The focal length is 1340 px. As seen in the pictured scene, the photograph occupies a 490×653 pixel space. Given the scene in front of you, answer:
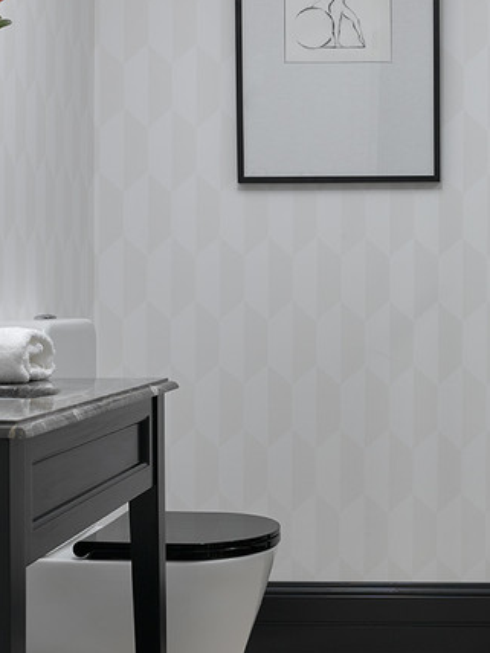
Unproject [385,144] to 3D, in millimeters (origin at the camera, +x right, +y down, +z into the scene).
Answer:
(369, -480, 3510)

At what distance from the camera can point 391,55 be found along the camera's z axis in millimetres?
3487

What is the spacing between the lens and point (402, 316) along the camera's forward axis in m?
3.56

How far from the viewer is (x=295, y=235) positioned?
11.7 ft

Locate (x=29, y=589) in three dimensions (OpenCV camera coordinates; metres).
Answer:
(-0.42, 0.51, 2.76)

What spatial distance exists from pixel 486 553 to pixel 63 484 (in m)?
2.13

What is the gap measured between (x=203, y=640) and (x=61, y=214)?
1086 mm

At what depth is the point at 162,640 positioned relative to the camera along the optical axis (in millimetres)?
2260

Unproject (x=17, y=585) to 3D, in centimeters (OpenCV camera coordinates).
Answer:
(-24, 27, 152)

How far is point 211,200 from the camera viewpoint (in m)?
3.59

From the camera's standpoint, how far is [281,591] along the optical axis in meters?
3.63

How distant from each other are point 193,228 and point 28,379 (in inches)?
72.4

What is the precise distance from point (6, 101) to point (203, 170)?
0.84m

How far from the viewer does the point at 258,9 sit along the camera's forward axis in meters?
3.52

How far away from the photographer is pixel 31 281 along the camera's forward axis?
10.0ft

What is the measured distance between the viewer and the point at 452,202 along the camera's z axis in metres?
3.51

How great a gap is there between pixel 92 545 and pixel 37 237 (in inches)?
29.8

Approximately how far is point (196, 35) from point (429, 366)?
1.08m
